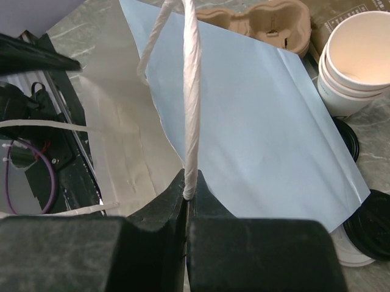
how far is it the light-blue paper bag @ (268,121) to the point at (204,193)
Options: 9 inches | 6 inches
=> 6 inches
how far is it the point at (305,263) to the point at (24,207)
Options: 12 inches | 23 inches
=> 23 inches
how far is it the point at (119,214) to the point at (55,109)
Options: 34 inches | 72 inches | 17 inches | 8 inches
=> 17 inches
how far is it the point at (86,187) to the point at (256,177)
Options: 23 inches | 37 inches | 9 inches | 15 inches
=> 15 inches
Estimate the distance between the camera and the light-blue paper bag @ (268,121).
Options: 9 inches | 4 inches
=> 9 inches
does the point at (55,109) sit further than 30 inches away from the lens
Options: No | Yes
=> No
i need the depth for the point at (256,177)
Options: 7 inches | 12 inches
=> 7 inches
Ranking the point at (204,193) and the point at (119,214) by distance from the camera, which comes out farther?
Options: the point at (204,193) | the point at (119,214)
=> the point at (119,214)
